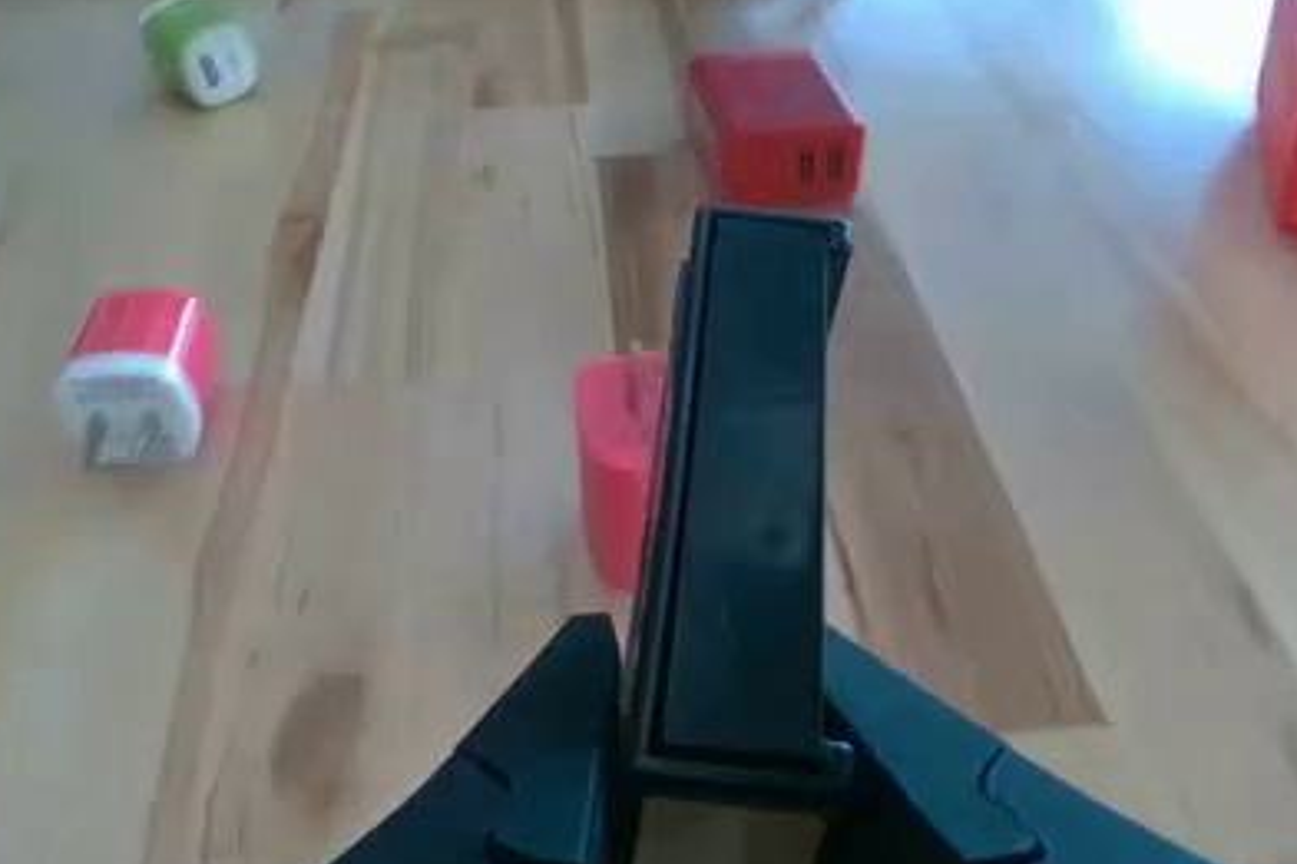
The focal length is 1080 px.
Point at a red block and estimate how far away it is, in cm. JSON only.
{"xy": [779, 127], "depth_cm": 32.6}
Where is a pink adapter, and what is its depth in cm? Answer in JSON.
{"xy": [617, 468], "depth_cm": 20.9}
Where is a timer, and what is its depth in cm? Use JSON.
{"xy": [739, 537], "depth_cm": 8.5}
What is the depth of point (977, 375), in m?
0.282
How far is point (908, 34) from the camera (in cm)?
43.4
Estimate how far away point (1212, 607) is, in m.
0.227
